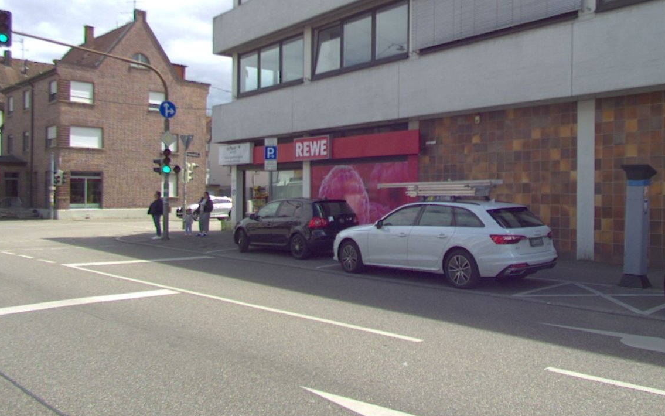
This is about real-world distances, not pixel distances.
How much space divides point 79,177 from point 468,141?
32.8m

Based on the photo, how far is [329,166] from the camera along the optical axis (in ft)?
64.0

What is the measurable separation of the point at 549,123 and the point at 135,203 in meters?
35.5

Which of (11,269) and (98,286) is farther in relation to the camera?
(11,269)

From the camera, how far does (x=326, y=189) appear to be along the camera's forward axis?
19.6m

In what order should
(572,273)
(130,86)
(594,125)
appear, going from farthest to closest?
(130,86) > (594,125) > (572,273)

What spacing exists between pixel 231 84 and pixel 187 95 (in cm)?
2217

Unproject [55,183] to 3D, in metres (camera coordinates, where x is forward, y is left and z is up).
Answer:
(38.40, 17.27, 1.58)

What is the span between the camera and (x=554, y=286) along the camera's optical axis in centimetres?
939

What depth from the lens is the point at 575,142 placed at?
1233 centimetres

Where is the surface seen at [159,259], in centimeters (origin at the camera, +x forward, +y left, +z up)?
(1498, 425, -122)

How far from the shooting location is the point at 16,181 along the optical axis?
1749 inches

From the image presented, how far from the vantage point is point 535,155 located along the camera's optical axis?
13133 millimetres

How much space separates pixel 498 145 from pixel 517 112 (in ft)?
3.00

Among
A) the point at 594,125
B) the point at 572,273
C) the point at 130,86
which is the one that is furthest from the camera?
the point at 130,86

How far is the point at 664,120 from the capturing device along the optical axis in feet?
35.5

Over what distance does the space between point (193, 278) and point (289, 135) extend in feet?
35.4

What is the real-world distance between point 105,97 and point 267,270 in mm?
33610

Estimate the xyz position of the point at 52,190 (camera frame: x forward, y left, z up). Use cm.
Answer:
(3937, 1795, 115)

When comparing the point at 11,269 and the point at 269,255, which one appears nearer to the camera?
the point at 11,269

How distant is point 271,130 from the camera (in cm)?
2109

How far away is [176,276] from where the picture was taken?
11.5 meters

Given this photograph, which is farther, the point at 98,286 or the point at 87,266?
the point at 87,266
